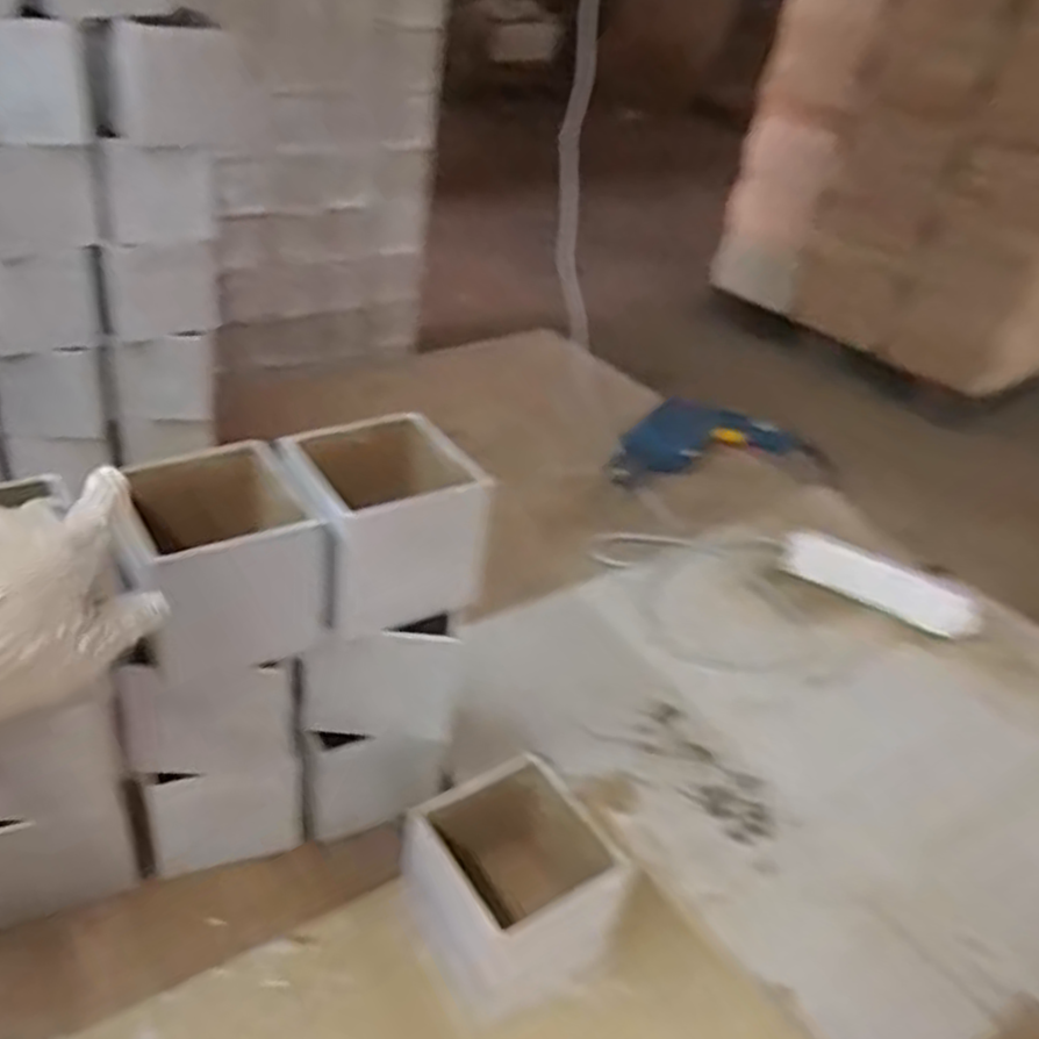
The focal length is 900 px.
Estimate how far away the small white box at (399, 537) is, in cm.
66.9
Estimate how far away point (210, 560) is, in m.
0.57
